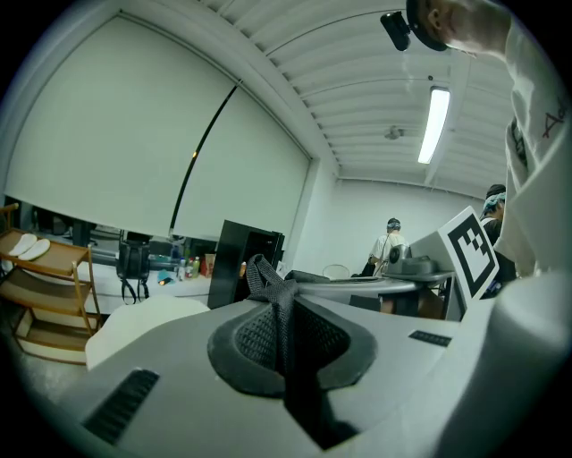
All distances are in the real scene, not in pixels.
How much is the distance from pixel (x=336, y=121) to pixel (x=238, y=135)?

Roughly 1.481 m in a straight line.

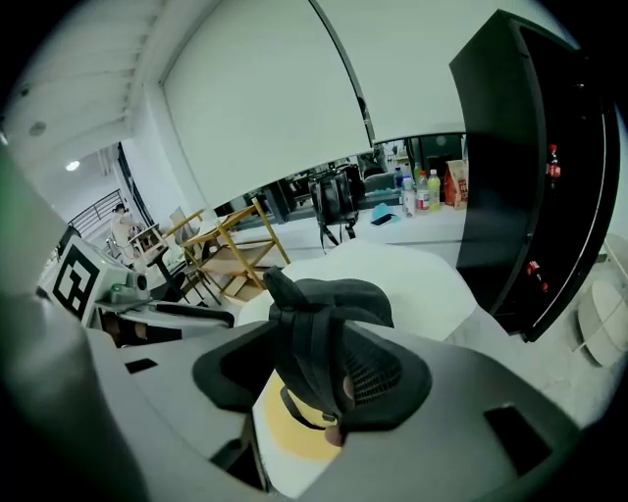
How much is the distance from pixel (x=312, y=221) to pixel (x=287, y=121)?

Roughly 0.676 m in a straight line.

